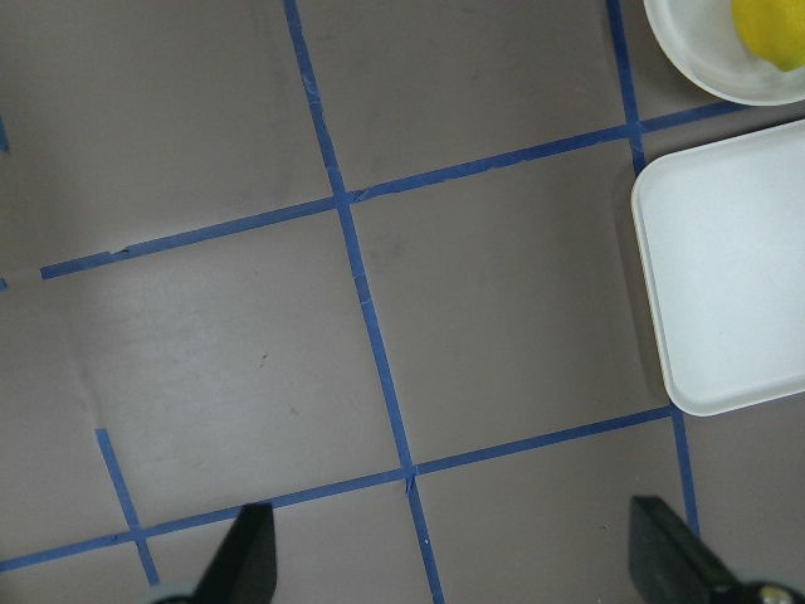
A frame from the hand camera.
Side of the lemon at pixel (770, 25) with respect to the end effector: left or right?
right

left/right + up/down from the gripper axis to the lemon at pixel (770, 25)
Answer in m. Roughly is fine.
right 0.25 m, up 0.23 m

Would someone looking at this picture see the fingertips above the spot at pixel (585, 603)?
yes

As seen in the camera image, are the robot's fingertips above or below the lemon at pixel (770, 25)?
below

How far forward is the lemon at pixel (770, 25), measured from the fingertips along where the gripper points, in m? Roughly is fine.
~0.28 m

